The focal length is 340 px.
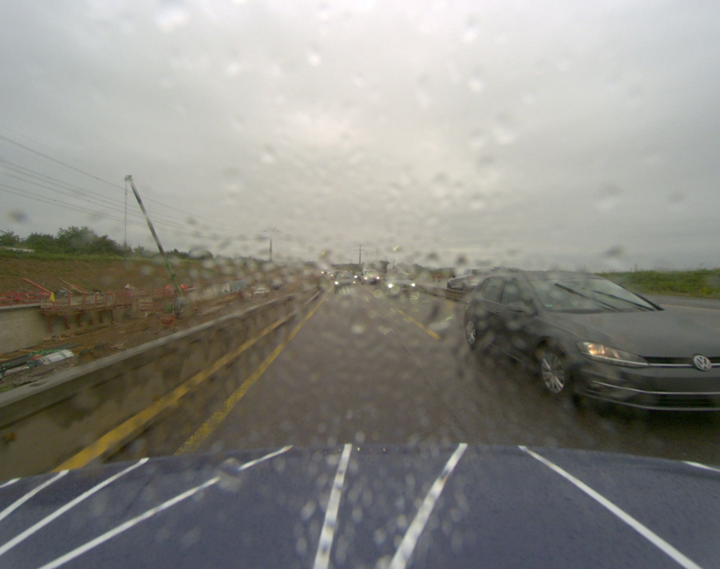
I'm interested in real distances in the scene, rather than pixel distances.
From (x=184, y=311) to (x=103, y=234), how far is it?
45.5m

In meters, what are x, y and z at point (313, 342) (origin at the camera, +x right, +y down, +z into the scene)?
(-1.13, 1.39, 8.19)

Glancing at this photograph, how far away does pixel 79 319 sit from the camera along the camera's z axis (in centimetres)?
3877

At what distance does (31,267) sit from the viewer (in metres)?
42.1

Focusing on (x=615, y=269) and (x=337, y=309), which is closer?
(x=337, y=309)

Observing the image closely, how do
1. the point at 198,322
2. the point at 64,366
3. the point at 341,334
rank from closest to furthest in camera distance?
the point at 341,334 < the point at 64,366 < the point at 198,322

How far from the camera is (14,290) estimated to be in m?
35.7

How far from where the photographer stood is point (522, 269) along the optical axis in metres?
44.7

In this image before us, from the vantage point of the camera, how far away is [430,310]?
13955mm

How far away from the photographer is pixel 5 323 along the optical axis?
3066 cm

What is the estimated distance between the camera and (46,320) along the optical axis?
114 ft

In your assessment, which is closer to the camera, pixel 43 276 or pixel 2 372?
pixel 2 372

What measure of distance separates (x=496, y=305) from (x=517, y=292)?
744 mm

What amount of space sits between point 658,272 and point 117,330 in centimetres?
4906

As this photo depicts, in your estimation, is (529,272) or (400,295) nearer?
(400,295)

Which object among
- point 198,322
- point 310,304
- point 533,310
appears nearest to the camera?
point 533,310

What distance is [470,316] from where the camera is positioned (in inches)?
253

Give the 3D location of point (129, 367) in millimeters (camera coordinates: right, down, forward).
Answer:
(-2261, 808, 3278)

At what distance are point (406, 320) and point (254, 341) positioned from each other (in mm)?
5440

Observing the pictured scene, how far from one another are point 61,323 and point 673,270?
57003 mm

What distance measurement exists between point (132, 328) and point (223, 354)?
128ft

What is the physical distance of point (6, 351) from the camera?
1198 inches

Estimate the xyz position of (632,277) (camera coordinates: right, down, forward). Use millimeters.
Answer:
(20395, -524, 26144)
